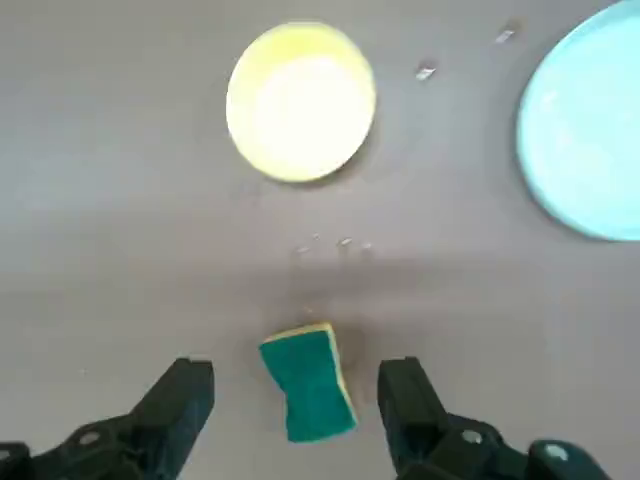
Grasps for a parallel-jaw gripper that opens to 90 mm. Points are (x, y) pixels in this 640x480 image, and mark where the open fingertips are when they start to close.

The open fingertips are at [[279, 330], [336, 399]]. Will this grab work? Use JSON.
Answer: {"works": false, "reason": "too_narrow"}

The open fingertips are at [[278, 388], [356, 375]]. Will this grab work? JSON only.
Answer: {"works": true}

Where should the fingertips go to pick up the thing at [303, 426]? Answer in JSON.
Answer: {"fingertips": [[279, 409], [356, 375]]}

